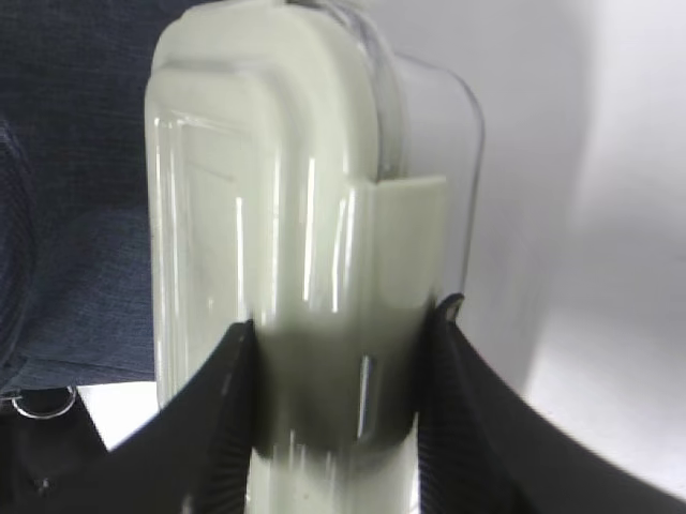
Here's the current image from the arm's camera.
<question>Tell me the distance from the viewpoint to the point at column 617, row 292.
Options: 6.5 cm | 12.1 cm | 3.5 cm | 1.9 cm</question>
<answer>12.1 cm</answer>
<question>Please tell me the depth of the point at column 138, row 483 as seen from the camera.
Options: 6.2 cm | 2.8 cm</question>
<answer>6.2 cm</answer>
<question>what depth is the point at column 251, row 308 at
Options: 17.6 cm | 7.8 cm | 11.7 cm | 26.4 cm</question>
<answer>11.7 cm</answer>
<question>Distance, the point at column 251, row 308 to the point at column 138, row 483?
Options: 5.6 cm | 3.2 cm</question>
<answer>5.6 cm</answer>
<question>Depth to the point at column 417, row 470, please.
Options: 21.3 cm | 11.8 cm</question>
<answer>11.8 cm</answer>
<question>Work out how far the point at column 281, row 74 is from the camera's viewpoint.
Options: 15.6 cm | 10.4 cm</question>
<answer>10.4 cm</answer>
<question>Measure the point at column 281, row 74 to the point at column 423, row 182, straight line.
Options: 2.5 cm | 3.5 cm</question>
<answer>3.5 cm</answer>
